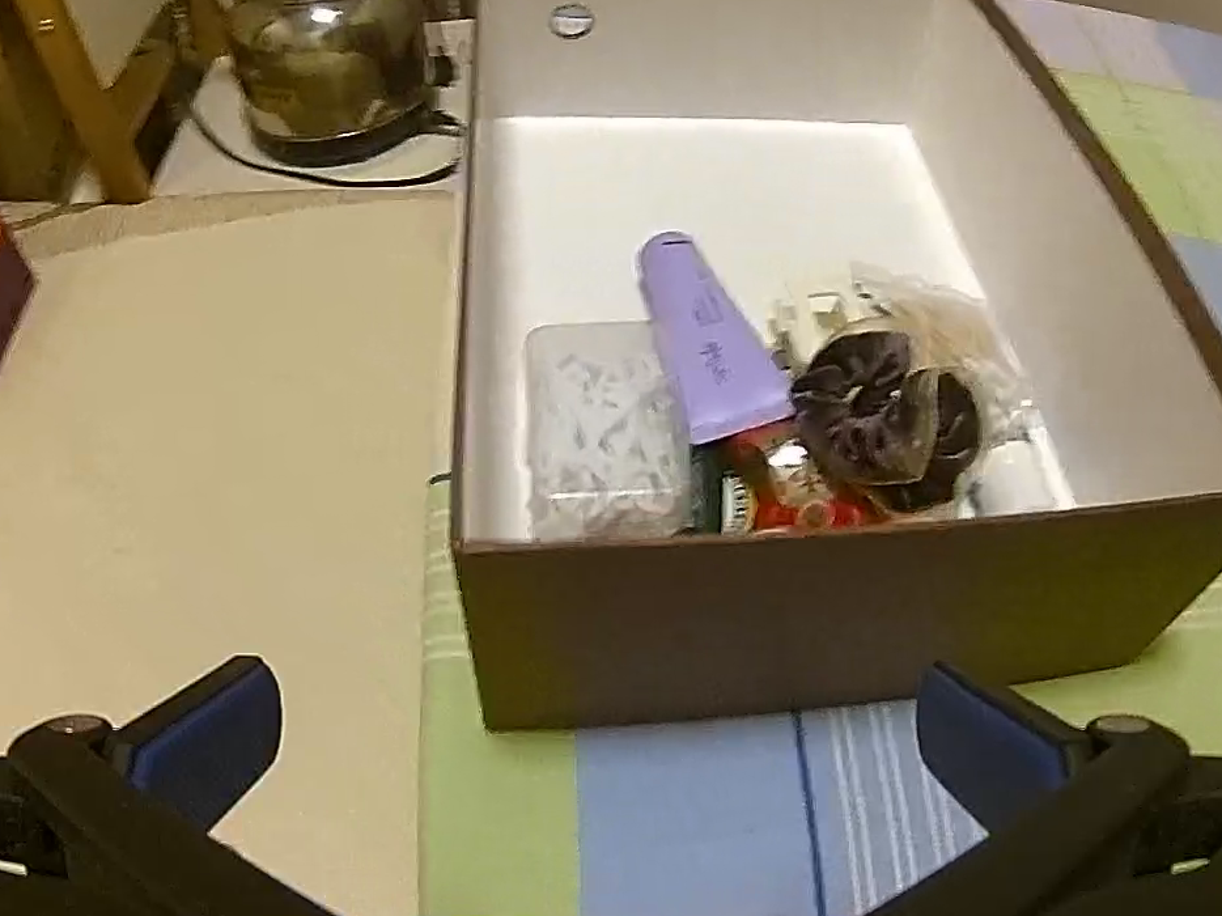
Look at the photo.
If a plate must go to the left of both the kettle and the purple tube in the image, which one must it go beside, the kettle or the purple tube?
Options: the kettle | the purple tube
the kettle
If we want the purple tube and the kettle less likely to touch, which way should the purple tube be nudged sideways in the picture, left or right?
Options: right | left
right
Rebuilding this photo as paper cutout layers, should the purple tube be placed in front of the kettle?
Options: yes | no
yes
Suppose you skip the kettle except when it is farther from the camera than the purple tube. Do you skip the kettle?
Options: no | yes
no
